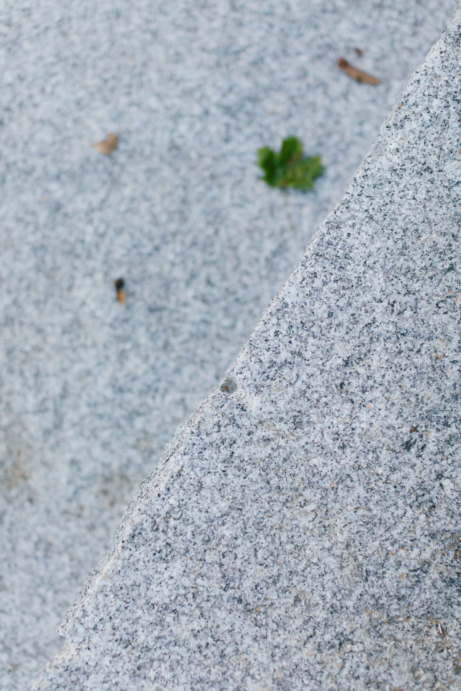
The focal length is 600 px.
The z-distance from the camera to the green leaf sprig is 37 centimetres.
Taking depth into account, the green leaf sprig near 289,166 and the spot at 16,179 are 17 centimetres apart.
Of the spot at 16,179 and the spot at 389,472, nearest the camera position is the spot at 389,472.
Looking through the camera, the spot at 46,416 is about 35 centimetres away.
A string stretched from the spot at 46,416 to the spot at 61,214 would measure 12 centimetres.
